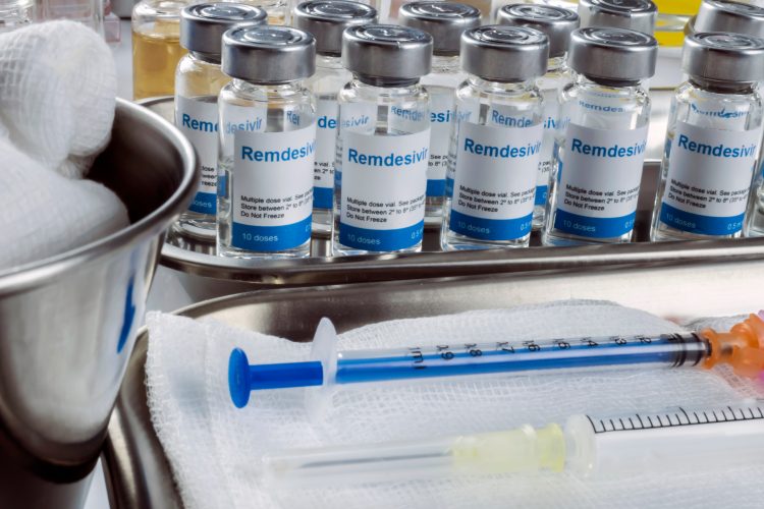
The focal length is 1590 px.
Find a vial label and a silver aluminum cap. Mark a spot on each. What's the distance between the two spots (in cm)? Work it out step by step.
Vial label: pixel (272, 189), depth ≈ 35.3 cm
Silver aluminum cap: pixel (269, 54), depth ≈ 34.0 cm
Offset in the image plane ≈ 2.9 cm
Depth offset = 35.3 - 34.0 = 1.3 cm
Total distance = √(offset in the image plane² + depth offset²) = √(2.9² + 1.3²) = 3.2 cm
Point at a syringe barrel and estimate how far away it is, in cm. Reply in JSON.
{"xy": [520, 357], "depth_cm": 32.2}
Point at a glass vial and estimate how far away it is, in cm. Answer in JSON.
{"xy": [266, 143], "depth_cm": 34.8}
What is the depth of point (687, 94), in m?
0.383
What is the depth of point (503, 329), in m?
0.334
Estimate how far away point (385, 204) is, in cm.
36.3
